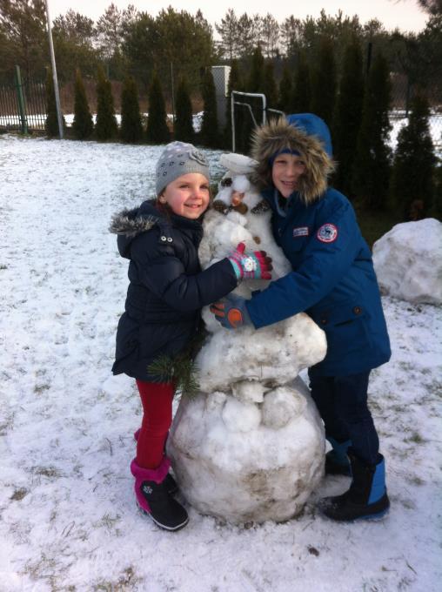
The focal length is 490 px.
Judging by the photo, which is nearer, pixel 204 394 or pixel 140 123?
pixel 204 394

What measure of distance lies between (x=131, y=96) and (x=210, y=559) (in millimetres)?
13433

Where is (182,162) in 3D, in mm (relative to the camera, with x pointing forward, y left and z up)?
(1785, 142, 490)

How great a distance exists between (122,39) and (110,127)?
20086 mm

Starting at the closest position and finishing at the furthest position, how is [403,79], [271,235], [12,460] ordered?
[271,235], [12,460], [403,79]

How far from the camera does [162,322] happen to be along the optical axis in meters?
1.91

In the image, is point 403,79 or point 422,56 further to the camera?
point 403,79

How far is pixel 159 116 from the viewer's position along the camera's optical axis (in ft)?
44.4

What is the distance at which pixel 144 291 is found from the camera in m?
1.89

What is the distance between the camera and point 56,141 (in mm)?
14477

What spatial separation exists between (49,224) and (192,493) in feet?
18.3

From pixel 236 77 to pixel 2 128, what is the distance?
8.88 m

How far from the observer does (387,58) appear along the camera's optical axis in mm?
6465

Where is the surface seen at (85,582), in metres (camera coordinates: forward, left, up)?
(1.88, 0.52, -1.11)

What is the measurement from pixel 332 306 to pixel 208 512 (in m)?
1.05

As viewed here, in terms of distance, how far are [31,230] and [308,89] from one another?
17.8 ft

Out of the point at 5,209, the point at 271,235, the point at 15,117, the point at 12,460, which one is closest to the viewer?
the point at 271,235

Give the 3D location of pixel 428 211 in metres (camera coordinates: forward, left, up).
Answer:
(5.82, -2.48, 1.00)

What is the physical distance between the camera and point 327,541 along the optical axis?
6.64 feet

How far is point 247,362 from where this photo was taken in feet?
6.16

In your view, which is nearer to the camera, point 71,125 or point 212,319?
point 212,319

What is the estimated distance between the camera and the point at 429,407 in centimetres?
295

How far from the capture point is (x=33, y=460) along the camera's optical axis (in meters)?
2.58
